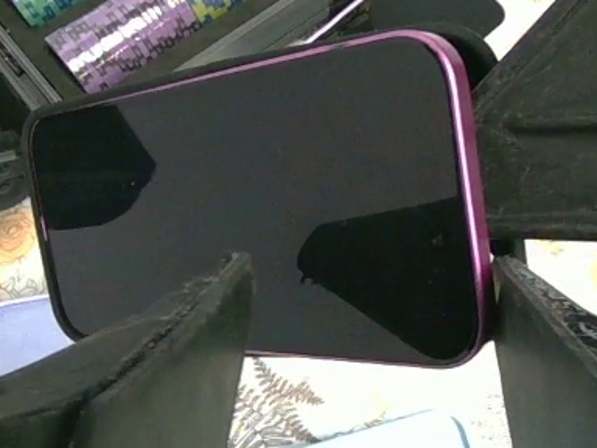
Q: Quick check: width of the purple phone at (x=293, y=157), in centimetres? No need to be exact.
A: roughly 7 centimetres
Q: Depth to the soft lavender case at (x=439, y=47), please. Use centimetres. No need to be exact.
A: roughly 13 centimetres
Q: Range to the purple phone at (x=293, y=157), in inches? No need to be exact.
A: roughly 6 inches
